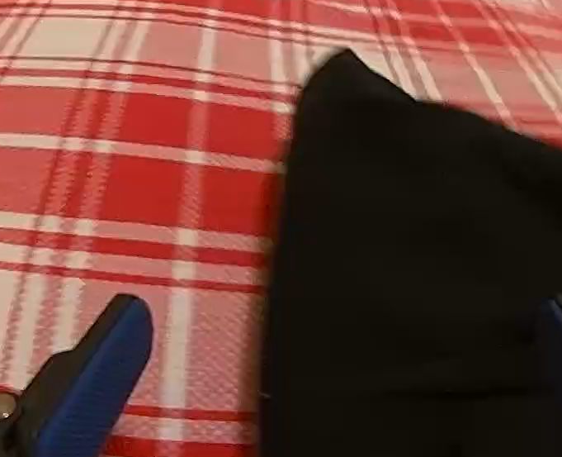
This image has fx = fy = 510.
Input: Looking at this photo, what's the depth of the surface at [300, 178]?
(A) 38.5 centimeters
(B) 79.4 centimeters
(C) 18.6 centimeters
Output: (C) 18.6 centimeters
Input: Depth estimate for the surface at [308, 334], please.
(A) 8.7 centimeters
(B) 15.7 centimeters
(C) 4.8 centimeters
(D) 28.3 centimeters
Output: (B) 15.7 centimeters
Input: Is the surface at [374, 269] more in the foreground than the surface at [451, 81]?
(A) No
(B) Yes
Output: (B) Yes
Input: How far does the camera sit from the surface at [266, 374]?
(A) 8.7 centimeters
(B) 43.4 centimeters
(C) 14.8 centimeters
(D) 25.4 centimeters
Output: (C) 14.8 centimeters
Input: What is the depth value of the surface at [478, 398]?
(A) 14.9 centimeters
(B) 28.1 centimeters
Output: (A) 14.9 centimeters
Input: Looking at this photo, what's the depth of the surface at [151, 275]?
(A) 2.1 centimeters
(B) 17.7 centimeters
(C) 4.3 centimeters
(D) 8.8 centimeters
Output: (B) 17.7 centimeters
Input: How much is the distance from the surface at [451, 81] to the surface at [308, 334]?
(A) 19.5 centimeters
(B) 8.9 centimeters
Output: (A) 19.5 centimeters
